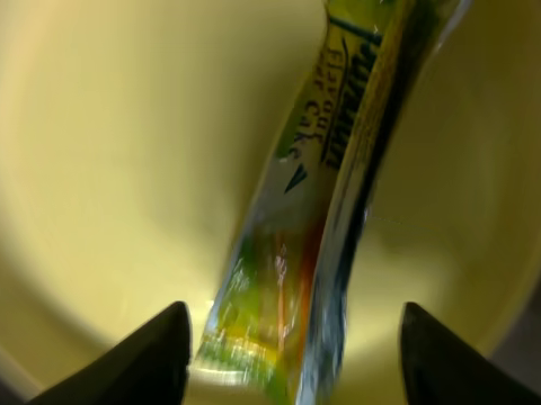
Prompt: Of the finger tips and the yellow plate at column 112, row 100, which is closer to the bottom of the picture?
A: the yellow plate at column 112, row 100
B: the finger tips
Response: B

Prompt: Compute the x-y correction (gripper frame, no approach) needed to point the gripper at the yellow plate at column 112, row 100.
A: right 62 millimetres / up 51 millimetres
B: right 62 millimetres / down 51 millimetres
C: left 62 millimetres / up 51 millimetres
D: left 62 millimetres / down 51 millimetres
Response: C

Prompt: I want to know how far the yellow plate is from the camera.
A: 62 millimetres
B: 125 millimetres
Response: B

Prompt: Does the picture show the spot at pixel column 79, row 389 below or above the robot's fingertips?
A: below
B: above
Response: A

